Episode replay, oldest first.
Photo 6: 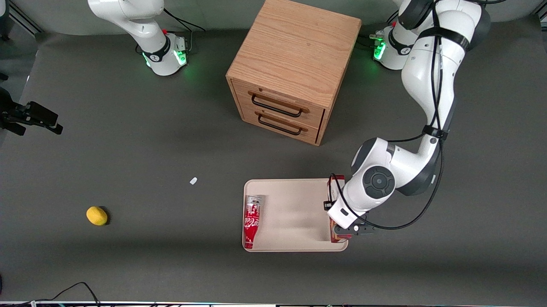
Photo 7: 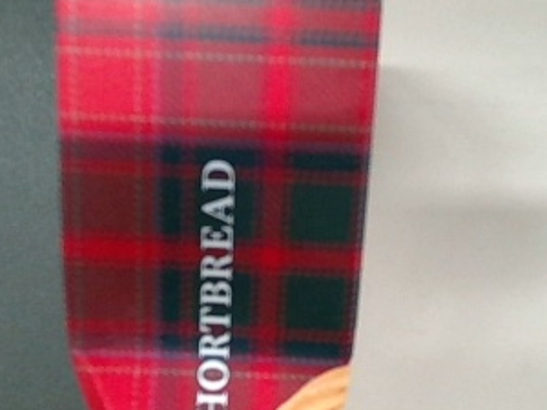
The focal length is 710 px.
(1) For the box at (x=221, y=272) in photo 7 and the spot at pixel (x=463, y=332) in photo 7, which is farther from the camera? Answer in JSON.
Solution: {"result": "spot at pixel (x=463, y=332) in photo 7"}
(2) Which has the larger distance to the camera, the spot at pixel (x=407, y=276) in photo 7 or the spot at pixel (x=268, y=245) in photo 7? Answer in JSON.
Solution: {"result": "spot at pixel (x=407, y=276) in photo 7"}
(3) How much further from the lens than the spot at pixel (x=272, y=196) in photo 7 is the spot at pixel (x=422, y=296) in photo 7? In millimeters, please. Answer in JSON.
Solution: {"result_mm": 178}
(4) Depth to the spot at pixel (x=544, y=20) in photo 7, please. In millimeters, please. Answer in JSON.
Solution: {"result_mm": 254}
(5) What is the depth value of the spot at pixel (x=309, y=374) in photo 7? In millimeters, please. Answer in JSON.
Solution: {"result_mm": 86}
